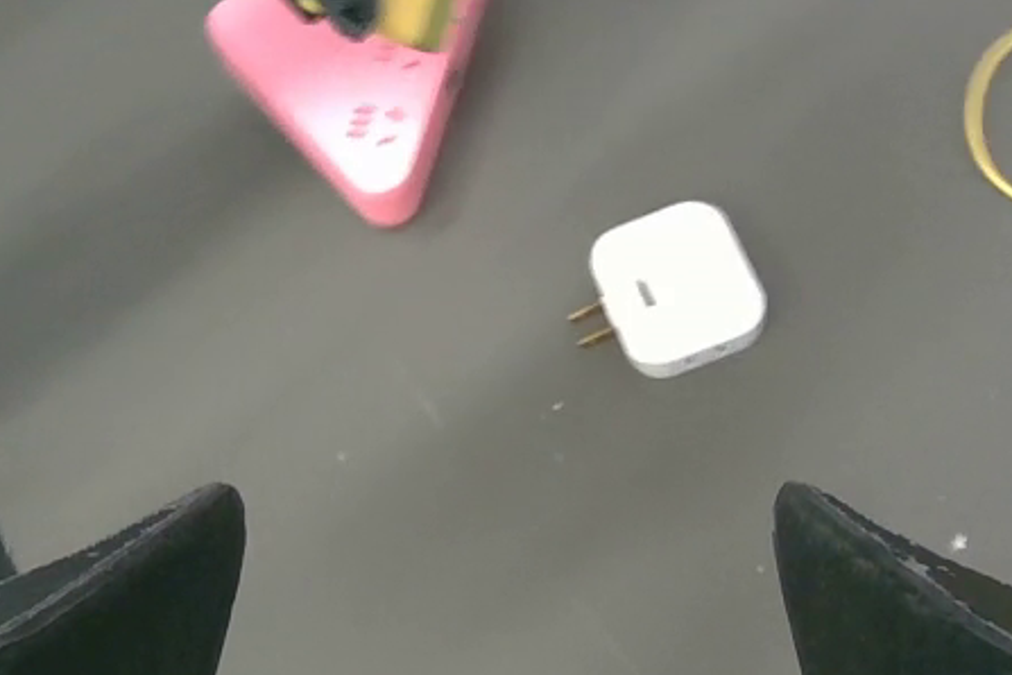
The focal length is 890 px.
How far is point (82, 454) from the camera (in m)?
0.399
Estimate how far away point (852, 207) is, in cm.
36.8
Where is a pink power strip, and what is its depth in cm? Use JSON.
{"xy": [365, 105], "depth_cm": 39.6}
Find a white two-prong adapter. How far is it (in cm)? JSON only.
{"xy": [678, 286], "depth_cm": 35.3}
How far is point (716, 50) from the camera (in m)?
0.410
